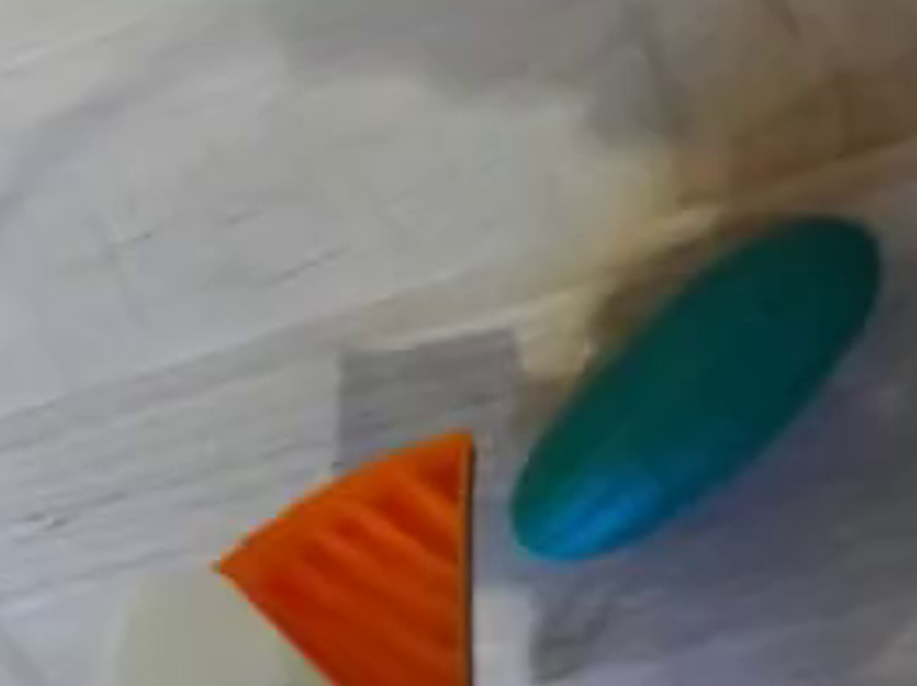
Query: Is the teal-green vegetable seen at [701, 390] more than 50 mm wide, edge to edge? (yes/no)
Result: no
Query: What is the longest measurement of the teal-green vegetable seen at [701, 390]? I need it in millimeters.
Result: 89 mm
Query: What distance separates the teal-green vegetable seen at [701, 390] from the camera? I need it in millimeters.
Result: 233 mm
